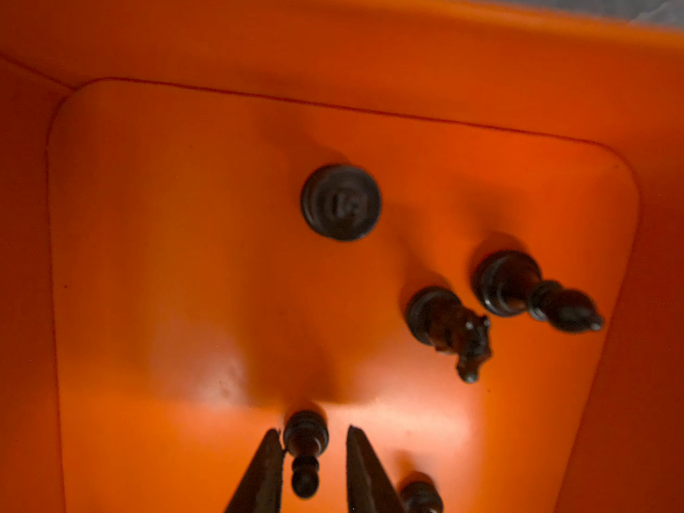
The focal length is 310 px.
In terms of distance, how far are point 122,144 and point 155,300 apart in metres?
0.045

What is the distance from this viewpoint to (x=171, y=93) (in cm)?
8.6

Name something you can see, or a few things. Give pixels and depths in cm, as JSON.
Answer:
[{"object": "orange tray", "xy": [186, 270], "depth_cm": 9.5}, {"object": "black pawn", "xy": [305, 440], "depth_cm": 10.0}, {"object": "bishop", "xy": [533, 289], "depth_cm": 8.4}, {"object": "knight", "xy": [449, 326], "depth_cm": 8.2}]

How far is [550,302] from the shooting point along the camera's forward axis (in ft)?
0.256

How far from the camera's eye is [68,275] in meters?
0.092

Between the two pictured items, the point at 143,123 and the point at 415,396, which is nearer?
the point at 143,123

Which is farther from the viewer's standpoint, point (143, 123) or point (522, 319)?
point (522, 319)

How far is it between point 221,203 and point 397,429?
9.4 centimetres

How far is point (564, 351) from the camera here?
4.39 inches

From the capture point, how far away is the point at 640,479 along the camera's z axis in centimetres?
9.5

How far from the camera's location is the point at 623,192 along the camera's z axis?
0.340 ft

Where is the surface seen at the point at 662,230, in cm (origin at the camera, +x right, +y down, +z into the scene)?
(9.2, -0.7, 9.9)

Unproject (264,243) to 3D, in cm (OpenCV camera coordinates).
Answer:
(-2.5, -0.4, 9.6)

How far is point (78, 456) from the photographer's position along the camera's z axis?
102mm

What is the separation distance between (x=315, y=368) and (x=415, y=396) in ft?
0.118

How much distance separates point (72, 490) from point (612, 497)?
0.182 m

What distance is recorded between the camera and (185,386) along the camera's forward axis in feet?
0.334
